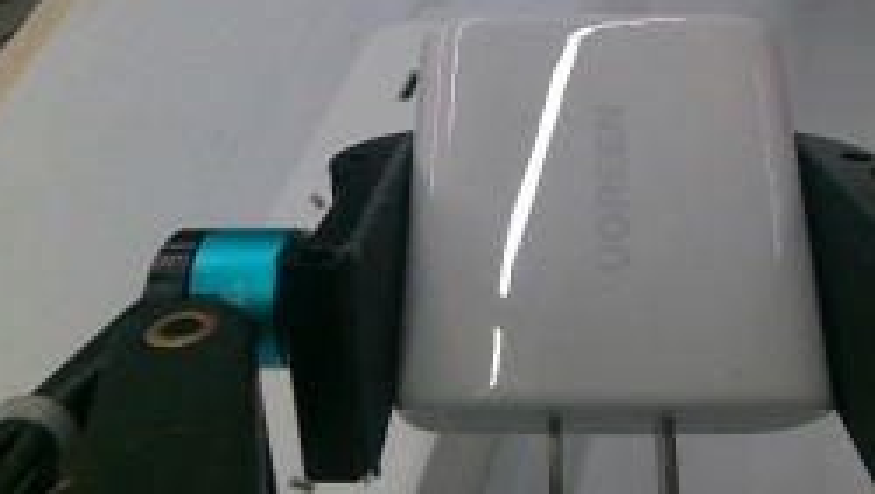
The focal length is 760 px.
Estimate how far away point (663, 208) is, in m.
0.095
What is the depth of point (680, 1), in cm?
27.7
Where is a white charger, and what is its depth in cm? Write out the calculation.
Location: (610, 317)
Edge pixels: (407, 294), (813, 294)
Size in the image = 813 - 407 = 406 px
Real size ≈ 4.9 cm
Depth = focal length × real size / size in the image = 760 × 4.9 / 406 = 9.2 cm
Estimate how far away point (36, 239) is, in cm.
32.6
